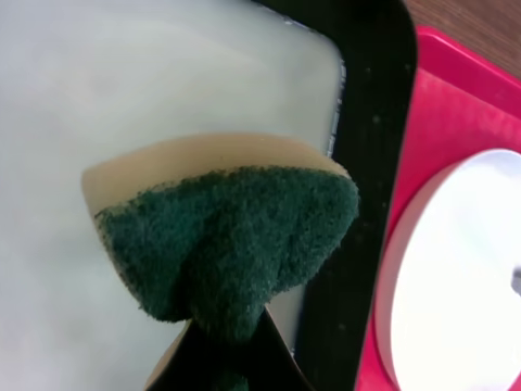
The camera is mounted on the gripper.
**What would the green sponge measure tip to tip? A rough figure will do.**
About 5 centimeters

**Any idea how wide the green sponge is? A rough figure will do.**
About 3 centimeters

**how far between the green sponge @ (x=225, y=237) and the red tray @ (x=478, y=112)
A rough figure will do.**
About 25 centimeters

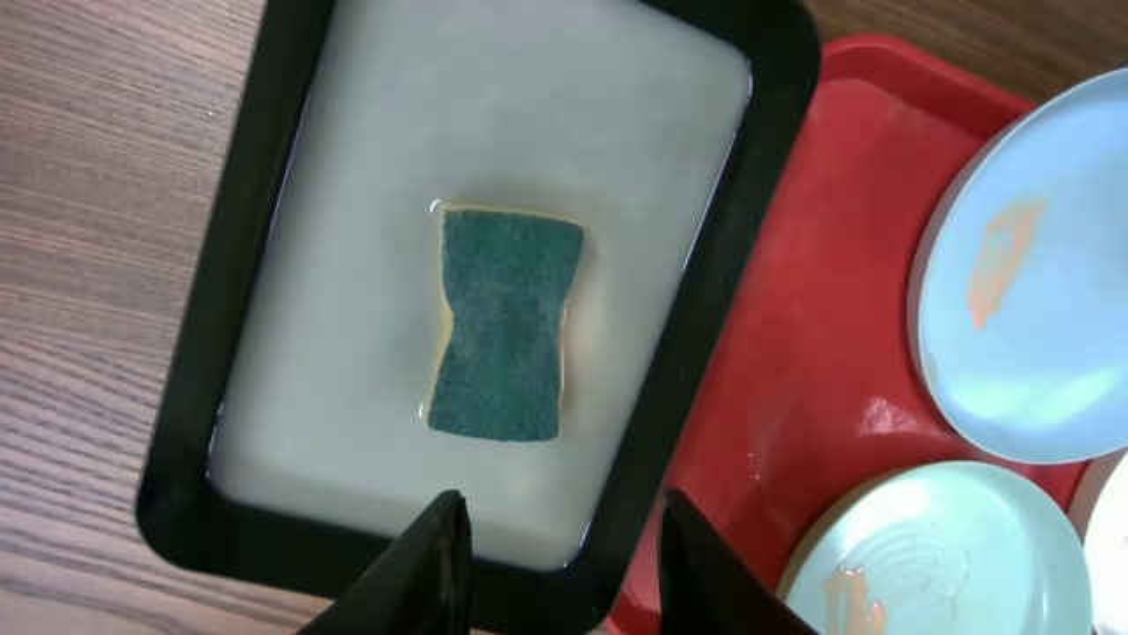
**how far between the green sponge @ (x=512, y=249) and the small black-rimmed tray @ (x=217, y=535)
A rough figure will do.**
About 16 centimeters

